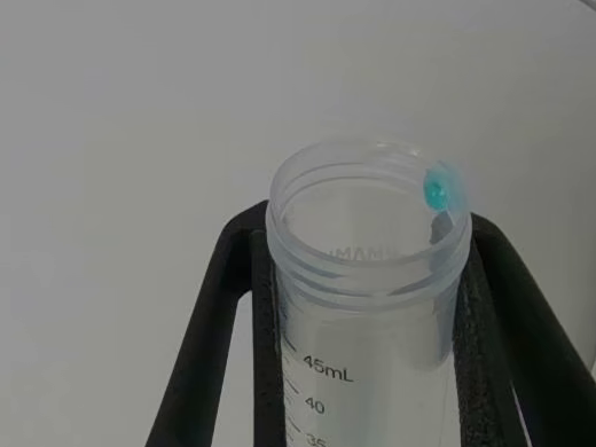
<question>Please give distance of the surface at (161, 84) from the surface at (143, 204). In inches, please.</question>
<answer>2.1in</answer>
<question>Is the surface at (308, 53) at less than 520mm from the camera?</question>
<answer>yes</answer>
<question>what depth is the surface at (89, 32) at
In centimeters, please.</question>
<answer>31.8cm</answer>
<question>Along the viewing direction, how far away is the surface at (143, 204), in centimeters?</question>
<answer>33.1cm</answer>
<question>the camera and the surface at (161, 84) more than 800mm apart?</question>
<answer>no</answer>
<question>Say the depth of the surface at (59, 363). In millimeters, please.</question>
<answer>321mm</answer>
